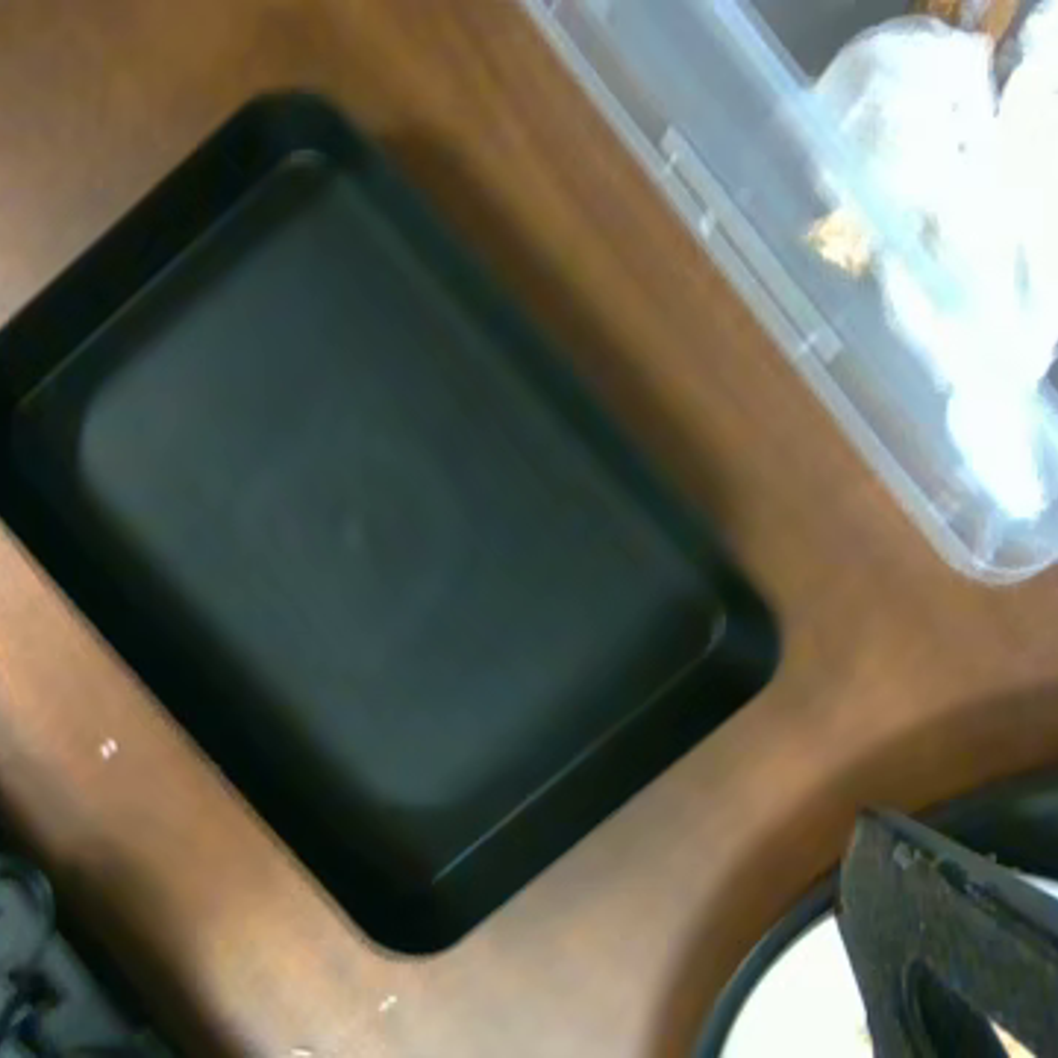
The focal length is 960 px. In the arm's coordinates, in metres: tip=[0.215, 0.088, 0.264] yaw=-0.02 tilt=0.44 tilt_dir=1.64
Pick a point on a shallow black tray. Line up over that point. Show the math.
Shallow black tray: pixel (283, 442)
Going straight down, the gripper lands at: (416, 606)
Gap right in the picture ≈ -0.052 m
Gap up in the picture ≈ 0.063 m
Picture right, in the arm's axes = (cos(yaw), sin(yaw)) = (cos(-0.02), sin(-0.02)) = (1.000, -0.020)
Picture up, in the arm's axes = (-sin(yaw), cos(yaw)) = (0.020, 1.000)
Move = gap right · picture right + gap up · picture up = -0.052 · (1.000, -0.020) + 0.063 · (0.020, 1.000) = (-0.051, 0.064) m
New position = tip + move = (0.215, 0.088) + (-0.051, 0.064) = (0.164, 0.152) m
Distance to move = √((-0.051)² + 0.064²) = 0.082 m
Already lined up (within 0.02 m)? 0.082 ≥ 0.02, so no
